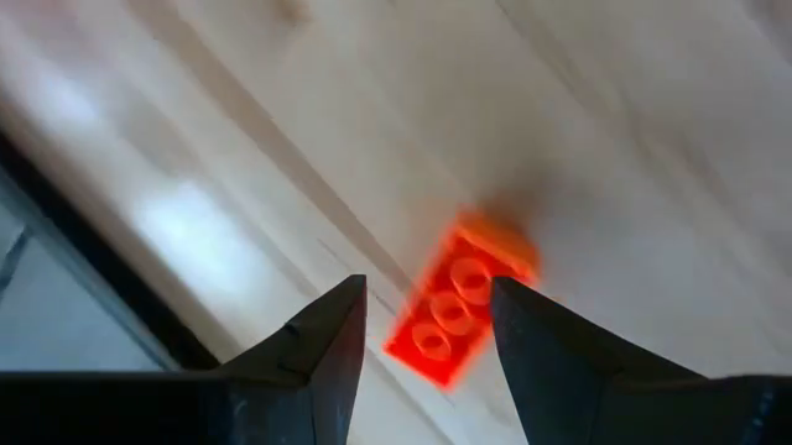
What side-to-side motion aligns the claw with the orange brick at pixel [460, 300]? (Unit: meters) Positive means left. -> -0.011
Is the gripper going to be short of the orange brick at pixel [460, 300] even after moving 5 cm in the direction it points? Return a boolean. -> false
